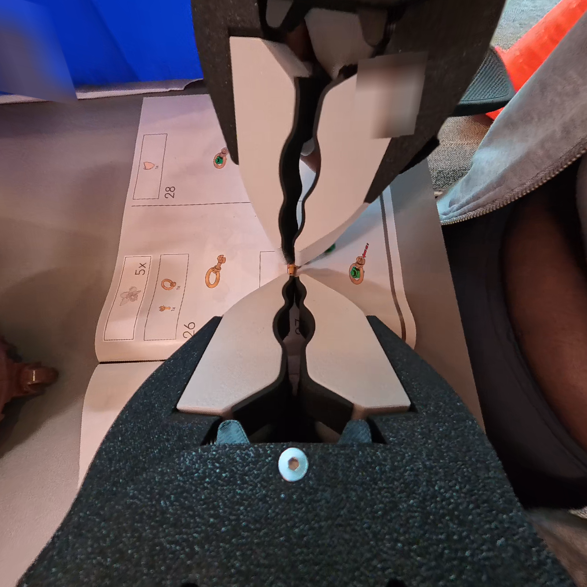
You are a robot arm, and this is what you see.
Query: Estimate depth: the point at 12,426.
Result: 13.2 cm
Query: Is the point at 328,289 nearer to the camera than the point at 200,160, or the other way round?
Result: the point at 328,289
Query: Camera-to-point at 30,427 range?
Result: 13.2 cm
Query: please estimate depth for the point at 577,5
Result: 73.9 cm
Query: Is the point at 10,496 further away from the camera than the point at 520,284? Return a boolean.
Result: false
